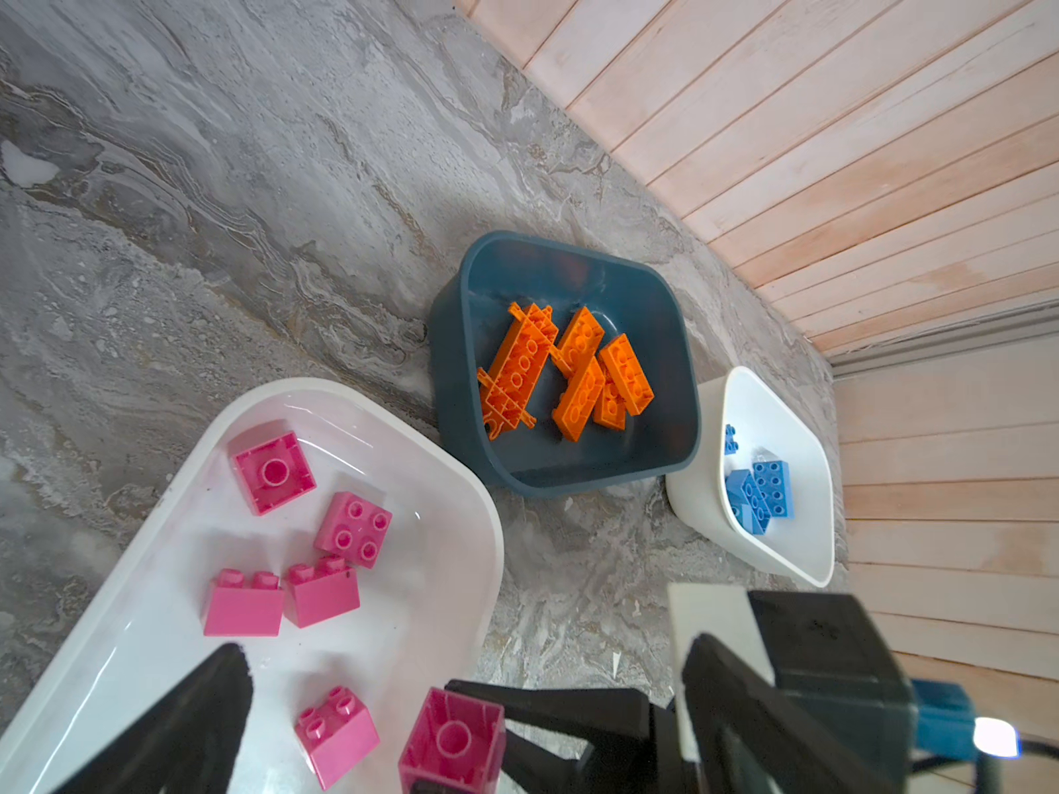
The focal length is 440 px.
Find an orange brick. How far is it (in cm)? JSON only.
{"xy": [617, 356], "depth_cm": 39.8}
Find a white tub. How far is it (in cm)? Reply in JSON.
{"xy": [763, 425], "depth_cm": 52.5}
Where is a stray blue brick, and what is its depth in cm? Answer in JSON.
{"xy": [772, 478], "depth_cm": 53.7}
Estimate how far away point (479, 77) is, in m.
0.403
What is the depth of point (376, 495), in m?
0.279
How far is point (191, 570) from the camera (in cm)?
22.0
